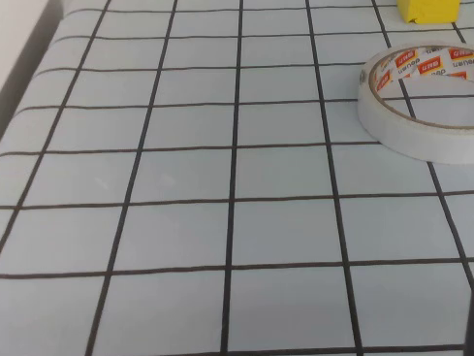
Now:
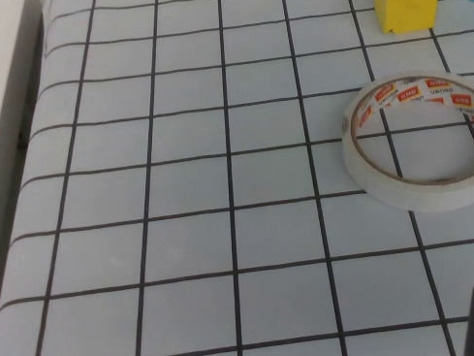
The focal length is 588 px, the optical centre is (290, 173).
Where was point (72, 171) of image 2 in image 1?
[68, 105]
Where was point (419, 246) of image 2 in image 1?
[437, 192]
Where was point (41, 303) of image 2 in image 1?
[10, 211]
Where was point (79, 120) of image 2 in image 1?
[85, 66]
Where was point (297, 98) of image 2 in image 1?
[313, 65]
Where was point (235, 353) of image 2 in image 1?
[222, 272]
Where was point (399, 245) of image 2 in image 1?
[416, 190]
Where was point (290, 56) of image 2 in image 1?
[308, 34]
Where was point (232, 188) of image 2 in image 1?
[236, 131]
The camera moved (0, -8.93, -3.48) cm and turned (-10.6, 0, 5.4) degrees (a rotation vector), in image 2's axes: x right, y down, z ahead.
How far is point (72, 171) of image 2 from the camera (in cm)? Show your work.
Match in image 1: (68, 105)
Lens distortion: small
Without the rotation = (68, 105) rotated by (10.6, 0, -5.4) degrees = (49, 14)
Parallax in y = 14 - 171 = -157 px
Pixels from centre = 14 - 173 = -159 px
Depth = (focal length × move down - pixels from centre × move ahead) / parallax = (588 × (-8.93) - (-159) × (-3.48)) / (-157) = (-5250.84 - 553.32) / (-157) = -5804.16 / (-157) = 37.0 cm
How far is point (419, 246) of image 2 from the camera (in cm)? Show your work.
Match in image 1: (437, 192)
Lens distortion: small
Without the rotation = (437, 192) rotated by (10.6, 0, -5.4) degrees = (435, 68)
Parallax in y = 68 - 246 = -178 px
Pixels from centre = 68 - 173 = -105 px
Depth = (focal length × move down - pixels from centre × move ahead) / parallax = (588 × (-8.93) - (-105) × (-3.48)) / (-178) = (-5250.84 - 365.4) / (-178) = -5616.24 / (-178) = 31.6 cm
